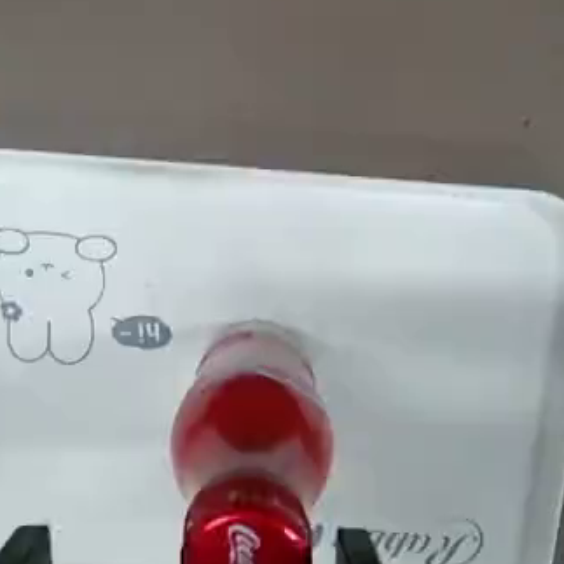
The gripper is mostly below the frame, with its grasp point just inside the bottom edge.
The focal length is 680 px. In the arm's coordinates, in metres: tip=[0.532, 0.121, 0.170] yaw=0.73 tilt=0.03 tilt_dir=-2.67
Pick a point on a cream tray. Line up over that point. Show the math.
Cream tray: at (439, 288)
Going straight down, the gripper lands at: (195, 552)
Gap right in the image ≈ 0.096 m
Gap up in the image ≈ 0.051 m
Image right, in the arm's axes = (cos(yaw), sin(yaw)) = (cos(0.73), sin(0.73)) = (0.745, 0.667)
Image up, in the arm's axes = (-sin(yaw), cos(yaw)) = (-0.667, 0.745)
Move = gap right × image right + gap up × image up = 0.096 × (0.745, 0.667) + 0.051 × (-0.667, 0.745) = (0.038, 0.102) m
Goal = tip + move = (0.532, 0.121) + (0.038, 0.102) = (0.570, 0.223) m
Length of the move = √(0.038² + 0.102²) = 0.109 m
Lined up before moving (within 0.02 m)? 0.109 ≥ 0.02, so no
